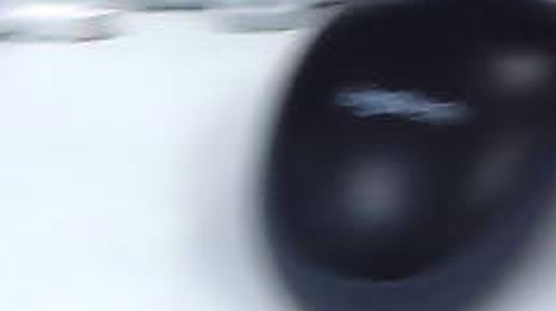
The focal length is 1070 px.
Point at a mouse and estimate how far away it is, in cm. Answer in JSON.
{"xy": [441, 109], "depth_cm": 18.5}
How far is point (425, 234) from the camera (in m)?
0.18
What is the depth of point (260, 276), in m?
0.20
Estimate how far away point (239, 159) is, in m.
0.23
